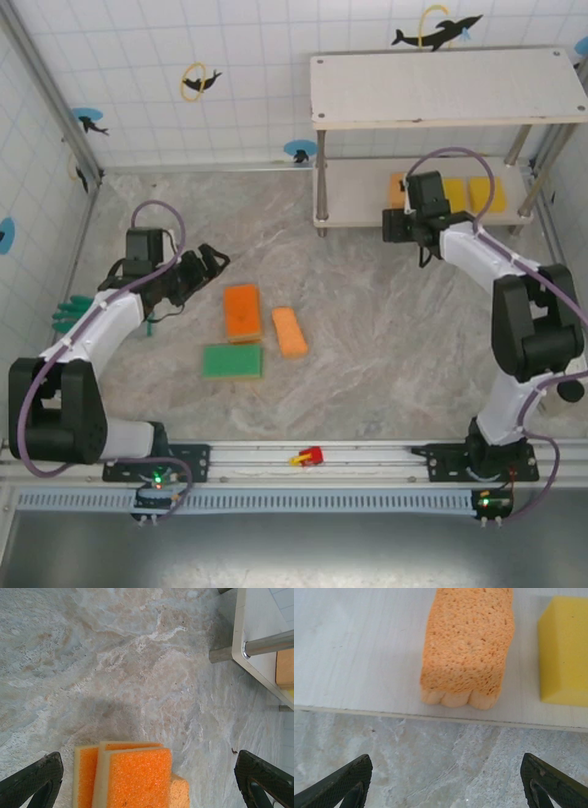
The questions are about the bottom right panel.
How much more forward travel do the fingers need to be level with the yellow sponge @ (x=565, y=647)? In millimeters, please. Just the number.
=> 67
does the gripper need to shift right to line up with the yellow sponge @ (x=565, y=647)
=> yes
